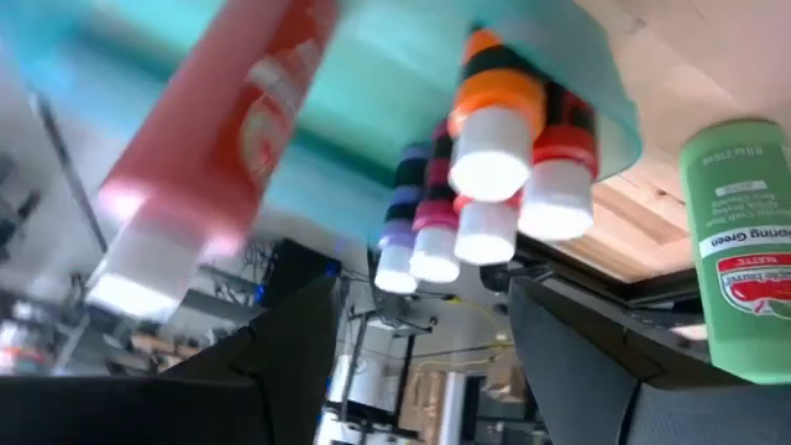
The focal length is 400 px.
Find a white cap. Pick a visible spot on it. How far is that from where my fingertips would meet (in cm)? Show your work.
Where the fingertips would meet: pixel (435, 295), depth ≈ 11.0 cm
White cap: pixel (490, 167), depth ≈ 14.1 cm
Ahead = object depth - fingertip depth = 14.1 - 11.0 = 3.1 cm
Right of the fingertips ≈ 2.2 cm
Down from the fingertips ≈ -4.0 cm
Total distance = sqrt(ahead^2 + right^2 + down^2) = sqrt(3.1^2 + 2.2^2 + (-4.0)^2) = 5.5 cm
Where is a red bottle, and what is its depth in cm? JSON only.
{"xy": [186, 184], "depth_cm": 12.9}
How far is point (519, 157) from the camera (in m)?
0.136
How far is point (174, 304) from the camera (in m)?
0.132
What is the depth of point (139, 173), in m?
0.129
